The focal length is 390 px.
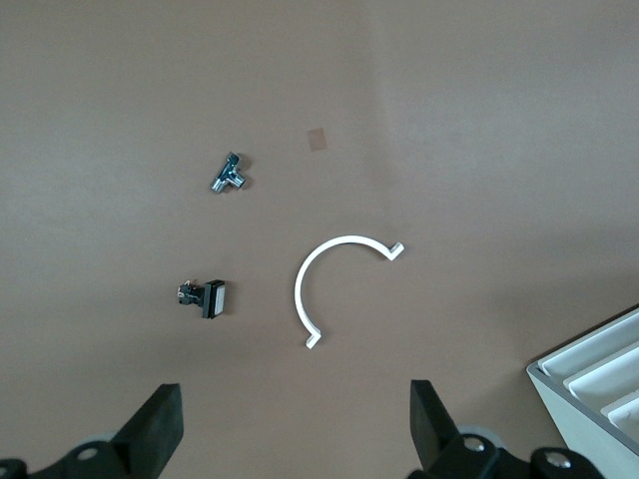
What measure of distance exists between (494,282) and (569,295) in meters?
0.117

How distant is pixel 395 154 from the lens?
1.808 feet

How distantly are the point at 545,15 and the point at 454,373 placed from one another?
531mm

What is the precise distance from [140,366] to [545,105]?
70.3 centimetres

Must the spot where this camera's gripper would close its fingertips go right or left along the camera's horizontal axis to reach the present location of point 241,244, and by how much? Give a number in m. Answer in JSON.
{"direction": "left", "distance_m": 0.107}

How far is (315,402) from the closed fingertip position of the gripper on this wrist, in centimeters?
45.4

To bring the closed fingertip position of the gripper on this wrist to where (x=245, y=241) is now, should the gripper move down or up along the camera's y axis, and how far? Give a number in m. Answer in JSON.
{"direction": "up", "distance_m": 0.065}

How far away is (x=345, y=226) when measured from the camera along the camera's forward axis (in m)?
0.559

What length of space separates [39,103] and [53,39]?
89 millimetres

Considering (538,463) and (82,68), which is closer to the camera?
(538,463)

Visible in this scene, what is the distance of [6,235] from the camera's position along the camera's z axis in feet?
1.814

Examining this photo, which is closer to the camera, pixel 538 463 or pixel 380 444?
pixel 538 463

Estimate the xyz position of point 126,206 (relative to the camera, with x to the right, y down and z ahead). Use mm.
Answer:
(-281, -54, 552)

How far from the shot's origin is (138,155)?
54.6 centimetres

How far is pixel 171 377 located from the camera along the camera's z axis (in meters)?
0.575

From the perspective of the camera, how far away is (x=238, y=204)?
21.81 inches

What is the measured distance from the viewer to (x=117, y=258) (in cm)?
55.8

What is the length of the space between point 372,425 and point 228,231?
1.198 feet

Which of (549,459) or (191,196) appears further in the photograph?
(191,196)

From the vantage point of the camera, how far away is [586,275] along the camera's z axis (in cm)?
57.1

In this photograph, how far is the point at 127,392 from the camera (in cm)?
57.5

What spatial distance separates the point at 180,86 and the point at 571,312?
2.165 feet

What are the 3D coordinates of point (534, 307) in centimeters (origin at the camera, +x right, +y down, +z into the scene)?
(31.7, 9.6, 57.5)

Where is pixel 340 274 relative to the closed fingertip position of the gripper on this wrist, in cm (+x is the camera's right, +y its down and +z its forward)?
(3.7, -1.7, 40.1)

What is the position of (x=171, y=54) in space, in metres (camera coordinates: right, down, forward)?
(-0.211, -0.264, 0.534)
